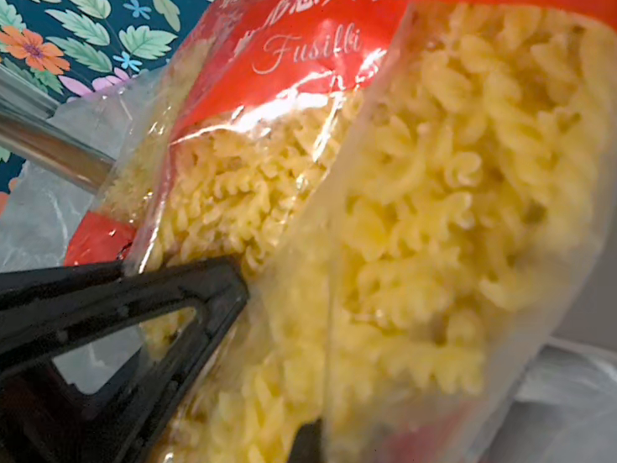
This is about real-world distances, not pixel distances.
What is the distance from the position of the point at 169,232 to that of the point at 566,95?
11.8 centimetres

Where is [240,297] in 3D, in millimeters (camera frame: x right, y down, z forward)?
(-16, 15, 147)

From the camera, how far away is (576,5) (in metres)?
0.092

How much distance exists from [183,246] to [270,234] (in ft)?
0.113

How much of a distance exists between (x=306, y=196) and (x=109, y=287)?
0.053 meters

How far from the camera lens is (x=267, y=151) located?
0.150 meters

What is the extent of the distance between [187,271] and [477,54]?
8.7 centimetres

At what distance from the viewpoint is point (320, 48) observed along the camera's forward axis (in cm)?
14.3

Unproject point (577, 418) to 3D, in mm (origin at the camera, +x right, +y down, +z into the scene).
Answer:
(114, 71, 250)

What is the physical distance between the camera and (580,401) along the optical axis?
25.1 cm

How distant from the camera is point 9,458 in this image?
0.132m

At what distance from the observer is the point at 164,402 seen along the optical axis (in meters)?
0.147

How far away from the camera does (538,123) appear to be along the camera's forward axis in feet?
0.302

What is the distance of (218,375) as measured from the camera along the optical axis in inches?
5.72

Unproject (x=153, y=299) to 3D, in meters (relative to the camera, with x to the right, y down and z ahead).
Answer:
(-0.038, 0.015, 0.146)

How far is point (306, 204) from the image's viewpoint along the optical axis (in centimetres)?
12.9

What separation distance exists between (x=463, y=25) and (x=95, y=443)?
4.89 inches
